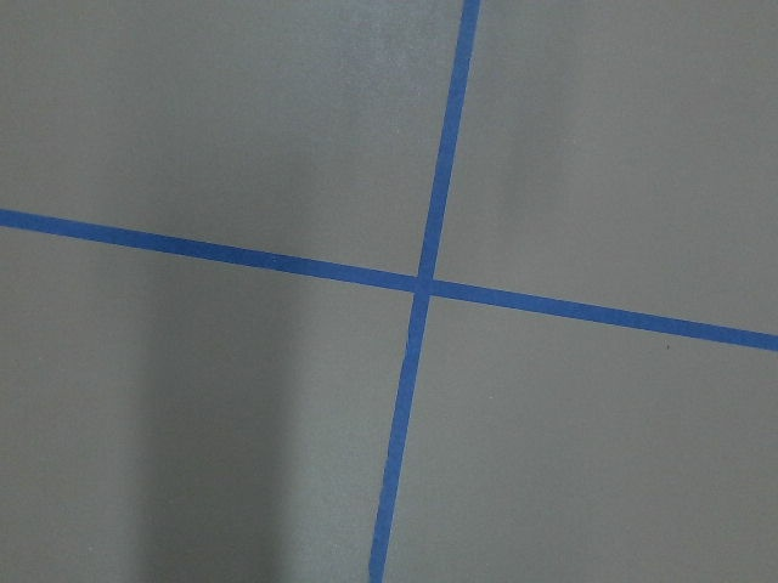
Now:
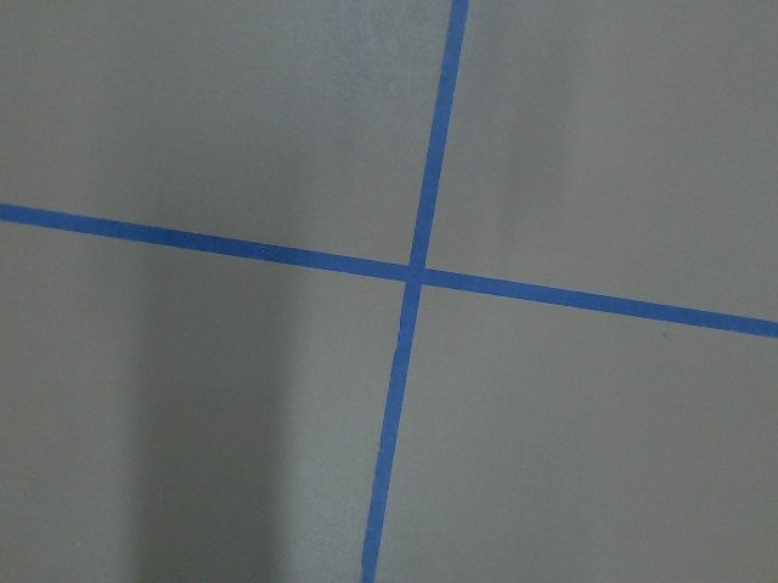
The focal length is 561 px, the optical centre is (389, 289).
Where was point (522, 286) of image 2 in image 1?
[528, 297]
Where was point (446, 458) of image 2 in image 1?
[452, 467]
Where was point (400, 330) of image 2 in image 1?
[408, 341]
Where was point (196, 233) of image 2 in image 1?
[207, 243]
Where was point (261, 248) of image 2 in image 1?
[272, 258]
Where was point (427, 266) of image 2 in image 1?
[435, 277]
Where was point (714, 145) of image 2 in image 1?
[717, 160]
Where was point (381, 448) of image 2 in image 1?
[388, 457]
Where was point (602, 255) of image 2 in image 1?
[607, 268]
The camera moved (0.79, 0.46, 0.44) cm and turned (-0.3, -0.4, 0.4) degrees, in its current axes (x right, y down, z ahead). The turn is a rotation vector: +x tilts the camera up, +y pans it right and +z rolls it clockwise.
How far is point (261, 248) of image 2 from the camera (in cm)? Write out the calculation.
Match in image 1: (272, 258)
Lens distortion: small
With the camera's turn undone = (272, 258) rotated by (0.3, 0.4, -0.4) degrees = (276, 256)
Shift in x = 276 - 261 = 15 px
Pixels from centre = 276 - 389 = -113 px
Depth = (focal length · move right - pixels from centre · move ahead) / shift = (561 · 0.79 - (-113) · 0.44) / 15 = (443.19 - (-49.72)) / 15 = 492.91 / 15 = 32.9 cm
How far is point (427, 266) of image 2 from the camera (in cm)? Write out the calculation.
Match in image 1: (435, 277)
Lens distortion: small
With the camera's turn undone = (435, 277) rotated by (0.3, 0.4, -0.4) degrees = (439, 274)
Shift in x = 439 - 427 = 12 px
Pixels from centre = 439 - 389 = 50 px
Depth = (focal length · move right - pixels from centre · move ahead) / shift = (561 · 0.79 - 50 · 0.44) / 12 = (443.19 - 22) / 12 = 421.19 / 12 = 35.1 cm
